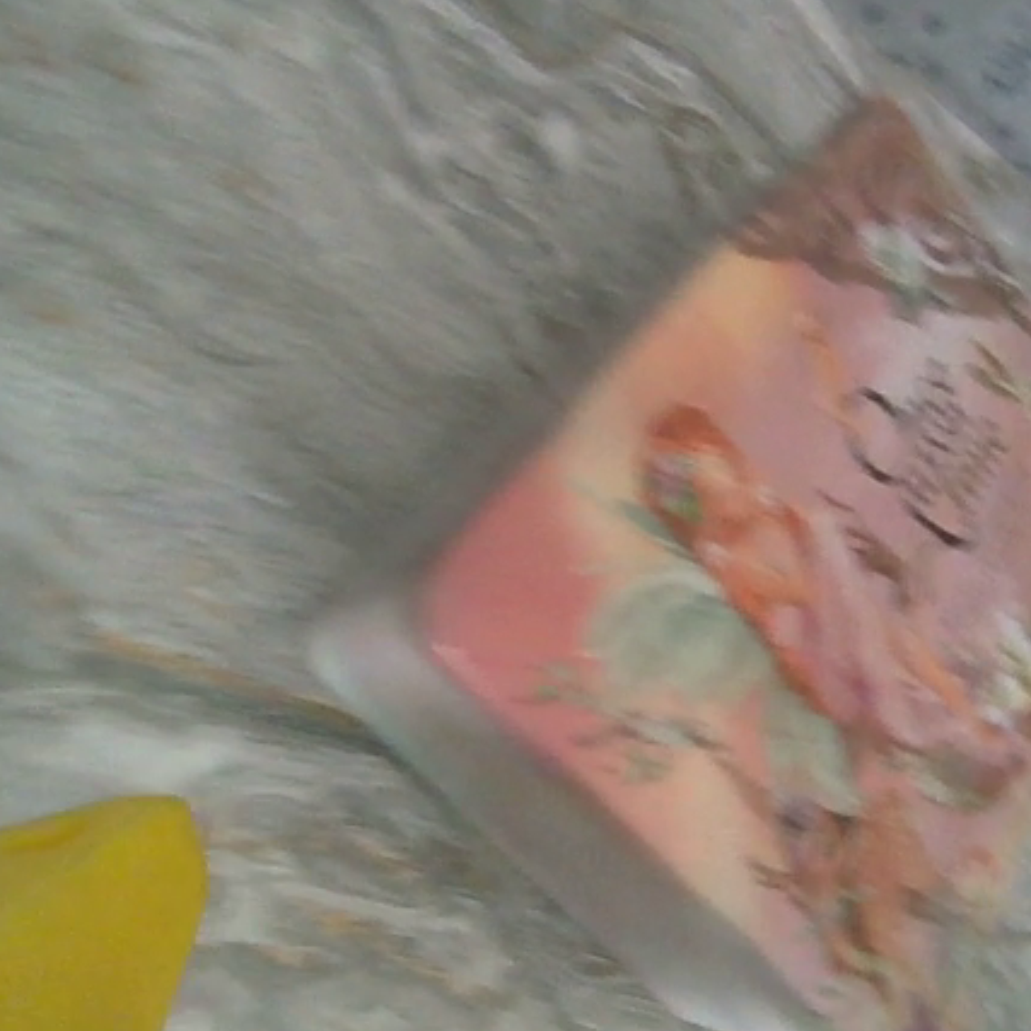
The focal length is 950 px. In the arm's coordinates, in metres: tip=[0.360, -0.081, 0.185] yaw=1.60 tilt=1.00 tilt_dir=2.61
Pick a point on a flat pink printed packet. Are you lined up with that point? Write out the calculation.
Flat pink printed packet: pixel (829, 638)
Where the gripper would land if it went straight down: (185, 827)
Offset right in the picture: about 0.123 m
Offset up in the picture: about 0.046 m
Picture right, in the arm's axes = (cos(yaw), sin(yaw)) = (cos(1.60), sin(1.60)) = (-0.029, 1.000)
Picture up, in the arm's axes = (-sin(yaw), cos(yaw)) = (-1.000, -0.029)
Move = offset right * picture right + offset up * picture up = 0.123 * (-0.029, 1.000) + 0.046 * (-1.000, -0.029) = (-0.050, 0.122) m
New position = tip + move = (0.360, -0.081) + (-0.050, 0.122) = (0.310, 0.041) m
Distance to move = sqrt((-0.050)^2 + 0.122^2) = 0.132 m
Lined up (within 0.02 m)? 0.132 >= 0.02, so no
